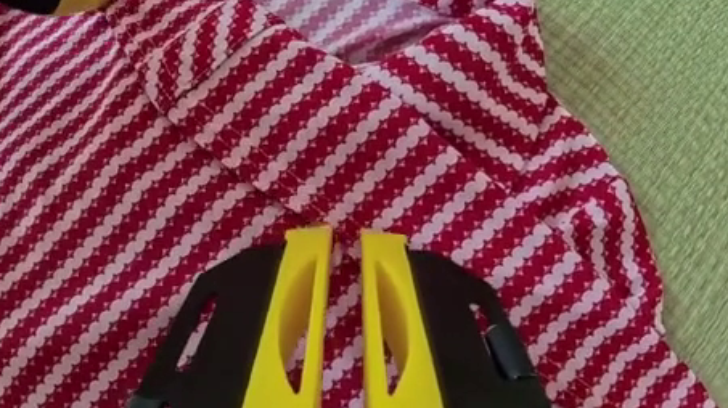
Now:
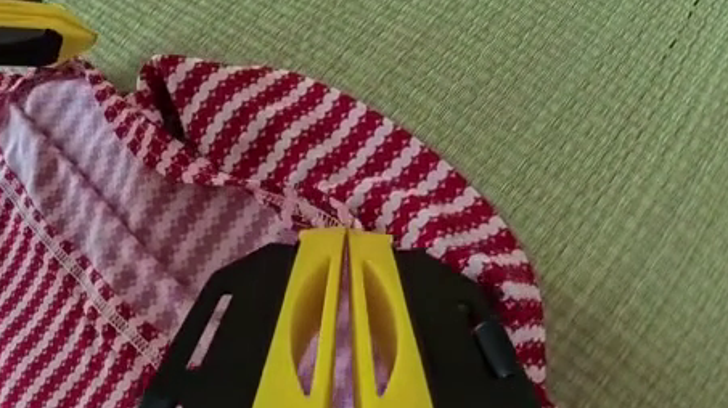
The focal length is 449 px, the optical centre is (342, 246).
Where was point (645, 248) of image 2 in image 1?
[608, 13]
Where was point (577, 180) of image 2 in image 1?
out of view
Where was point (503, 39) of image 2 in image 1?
out of view
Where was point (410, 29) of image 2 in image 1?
out of view
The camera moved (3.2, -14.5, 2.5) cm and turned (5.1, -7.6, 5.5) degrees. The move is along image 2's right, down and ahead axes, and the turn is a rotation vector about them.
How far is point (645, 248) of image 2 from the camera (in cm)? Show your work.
In image 1: (608, 13)
Lens distortion: too large to triangulate
Depth ~ 19.8 cm
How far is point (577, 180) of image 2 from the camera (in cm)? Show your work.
In image 1: out of view, so can't triangulate
Depth ~ 21.3 cm
